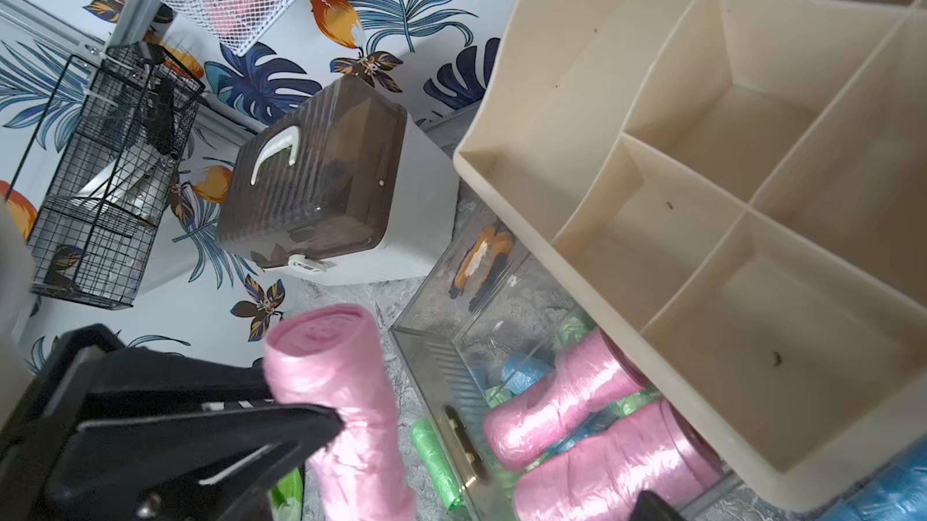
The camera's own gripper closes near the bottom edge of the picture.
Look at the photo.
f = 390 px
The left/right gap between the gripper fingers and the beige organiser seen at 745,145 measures 4.4 inches to the right.
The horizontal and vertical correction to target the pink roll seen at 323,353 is 2.1 inches to the left and 0.1 inches up.
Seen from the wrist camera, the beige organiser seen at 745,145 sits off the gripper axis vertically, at 2.7 inches up.
